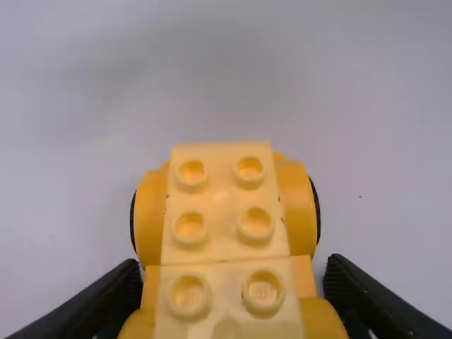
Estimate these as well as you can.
The gap from the gripper tips to the block at (224, 212) is around 33mm.
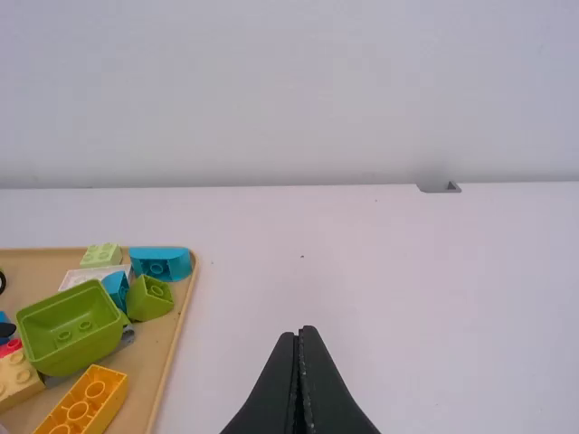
The gap from the gripper tips to the green hollow block at (149, 298) is around 269mm.
